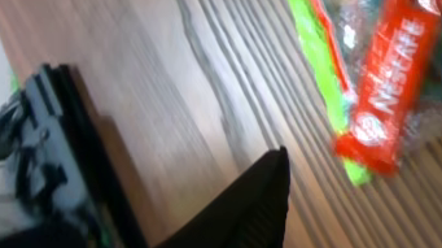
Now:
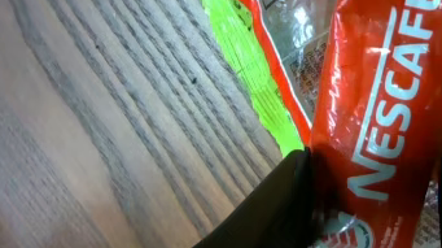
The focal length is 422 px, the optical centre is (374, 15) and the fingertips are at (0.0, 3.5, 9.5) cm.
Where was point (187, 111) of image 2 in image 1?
[276, 82]
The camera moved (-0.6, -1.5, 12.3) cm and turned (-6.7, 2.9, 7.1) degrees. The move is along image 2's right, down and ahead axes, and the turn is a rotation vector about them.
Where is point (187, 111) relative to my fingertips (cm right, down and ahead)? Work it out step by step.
In image 1: (276, 82)
Lens distortion: small
Corrected for the turn = (276, 82) rotated by (6.7, -2.9, -7.1) degrees = (261, 46)
Shift in x = 261 − 187 = 74 px
Pixels from centre = 261 − 374 = -113 px
Depth = (focal length × move right − pixels from centre × move ahead) / shift = (422 × (-0.6) − (-113) × 12.3) / 74 = (-253.2 − (-1389.9)) / 74 = 1136.7 / 74 = 15.4 cm
Right of the camera = (x − centre x) × depth / focal length = (187 − 374) × 15.4 / 422 = -6.8 cm
Down from the camera = (y − centre y) × depth / focal length = (111 − 15) × 15.4 / 422 = 3.5 cm
Offset = (right, down, depth) − fingertips = (-6.8, 3.5, 15.4) − (0.0, 3.5, 9.5) = (-6.8, 0.0, 5.9) cm
Between the fingers? no
